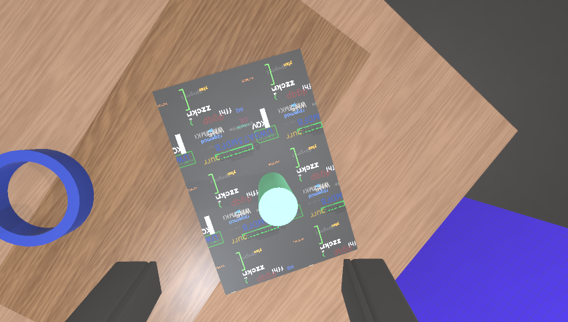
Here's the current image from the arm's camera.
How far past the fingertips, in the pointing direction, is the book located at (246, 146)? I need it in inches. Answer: Looks like 7.7 in.
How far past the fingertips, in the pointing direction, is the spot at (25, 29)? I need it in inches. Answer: Looks like 9.0 in.
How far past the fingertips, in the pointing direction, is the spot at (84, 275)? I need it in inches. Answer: Looks like 6.8 in.
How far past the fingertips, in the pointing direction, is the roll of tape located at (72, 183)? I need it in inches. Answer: Looks like 6.9 in.
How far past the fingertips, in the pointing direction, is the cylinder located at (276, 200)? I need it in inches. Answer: Looks like 4.2 in.
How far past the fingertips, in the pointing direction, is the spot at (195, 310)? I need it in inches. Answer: Looks like 6.7 in.
